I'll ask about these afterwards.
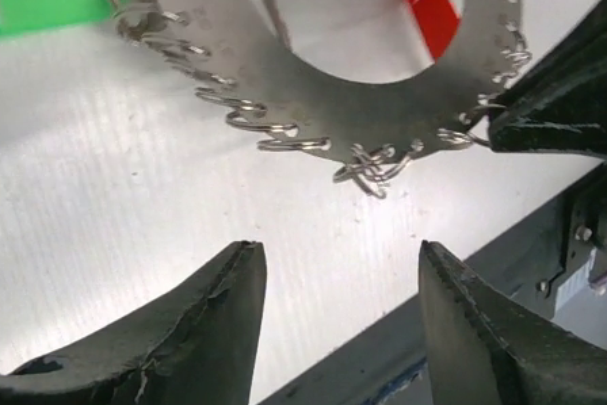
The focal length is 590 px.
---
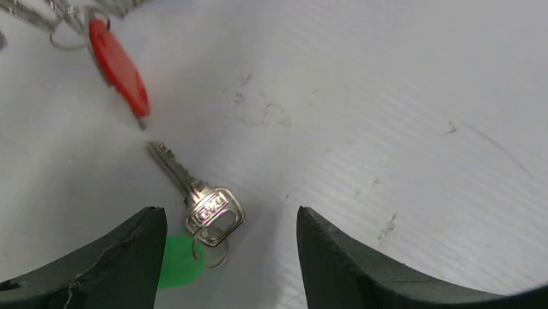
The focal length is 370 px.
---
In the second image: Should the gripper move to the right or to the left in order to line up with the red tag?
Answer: left
